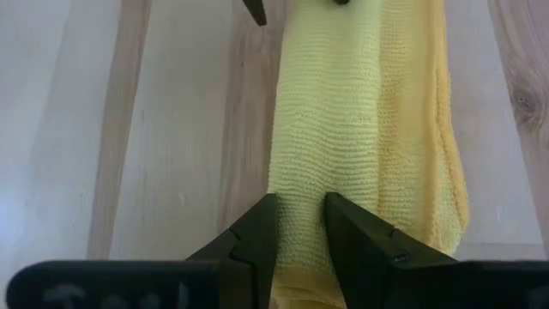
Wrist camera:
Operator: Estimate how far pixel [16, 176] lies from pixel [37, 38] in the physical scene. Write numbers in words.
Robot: six centimetres
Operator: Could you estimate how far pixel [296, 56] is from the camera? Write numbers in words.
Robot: twelve centimetres
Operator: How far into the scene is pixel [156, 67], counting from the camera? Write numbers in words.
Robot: twelve centimetres
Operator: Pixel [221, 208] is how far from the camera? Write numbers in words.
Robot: eleven centimetres
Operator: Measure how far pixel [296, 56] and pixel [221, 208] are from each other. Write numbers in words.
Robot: seven centimetres
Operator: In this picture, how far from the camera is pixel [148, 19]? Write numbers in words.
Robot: thirteen centimetres
